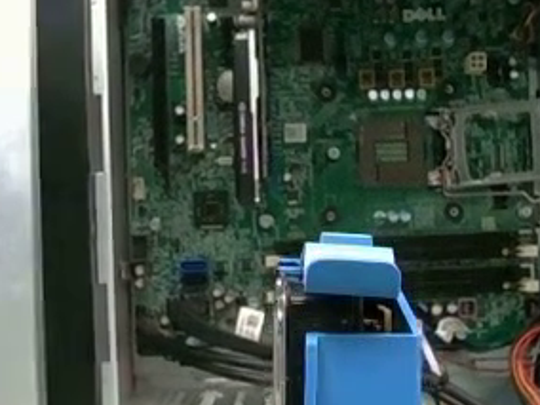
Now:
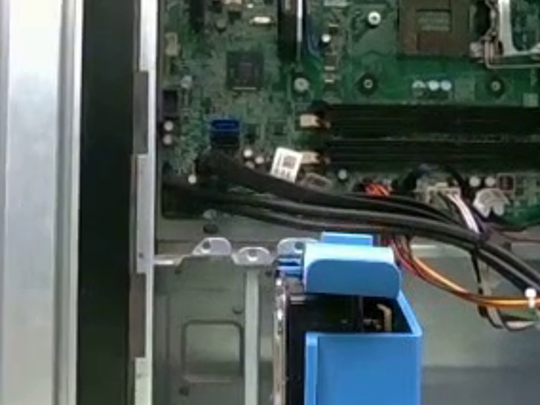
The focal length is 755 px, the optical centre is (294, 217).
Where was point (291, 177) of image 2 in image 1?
[255, 335]
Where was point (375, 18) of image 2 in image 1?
[335, 152]
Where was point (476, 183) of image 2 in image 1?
[438, 311]
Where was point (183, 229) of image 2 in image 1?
[159, 363]
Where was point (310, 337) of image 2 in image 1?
on the gripper
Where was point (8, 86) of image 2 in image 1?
out of view
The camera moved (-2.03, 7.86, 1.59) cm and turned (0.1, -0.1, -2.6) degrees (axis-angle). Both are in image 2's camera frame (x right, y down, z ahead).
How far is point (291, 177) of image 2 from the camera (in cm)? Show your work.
Match in image 1: (255, 335)
Lens distortion: small
With the camera's turn undone = (255, 335) rotated by (-0.1, 0.1, 2.6) degrees = (251, 334)
Disparity in y = 334 - 177 = 157 px
Pixels from centre = 334 - 217 = 117 px
Depth = (focal length * move down - pixels from centre * move ahead) / disparity = (755 * 7.86 - 117 * 1.59) / 157 = (5934.3 - 186.03) / 157 = 5748.27 / 157 = 36.6 cm
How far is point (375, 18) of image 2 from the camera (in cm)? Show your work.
Match in image 1: (335, 152)
Lens distortion: small
With the camera's turn undone = (335, 152) rotated by (-0.1, 0.1, 2.6) degrees = (339, 155)
Disparity in y = 155 - 18 = 137 px
Pixels from centre = 155 - 217 = -62 px
Depth = (focal length * move down - pixels from centre * move ahead) / disparity = (755 * 7.86 - (-62) * 1.59) / 137 = (5934.3 - (-98.58)) / 137 = 6032.88 / 137 = 44.0 cm
